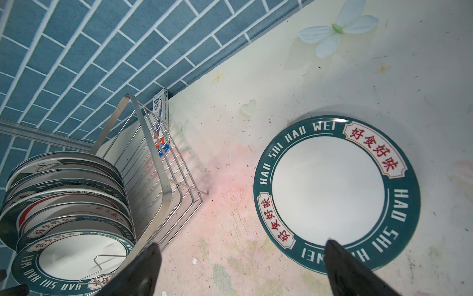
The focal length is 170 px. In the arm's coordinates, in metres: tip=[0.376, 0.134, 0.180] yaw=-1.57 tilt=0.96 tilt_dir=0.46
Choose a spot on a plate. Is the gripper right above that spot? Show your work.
Plate: pixel (335, 187)
Where the gripper would land: (302, 234)
Error right in the picture ≈ 0.048 m
Error up in the picture ≈ 0.054 m
Picture right, in the arm's axes = (cos(yaw), sin(yaw)) = (cos(-1.57), sin(-1.57)) = (0.001, -1.000)
Picture up, in the arm's axes = (-sin(yaw), cos(yaw)) = (1.000, 0.001)
Move = error right × picture right + error up × picture up = 0.048 × (0.001, -1.000) + 0.054 × (1.000, 0.001) = (0.054, -0.048) m
New position = tip + move = (0.376, 0.134) + (0.054, -0.048) = (0.430, 0.086) m
Length of the move = √(0.054² + (-0.048)²) = 0.072 m
Lined up (within 0.02 m)? 0.072 ≥ 0.02, so no
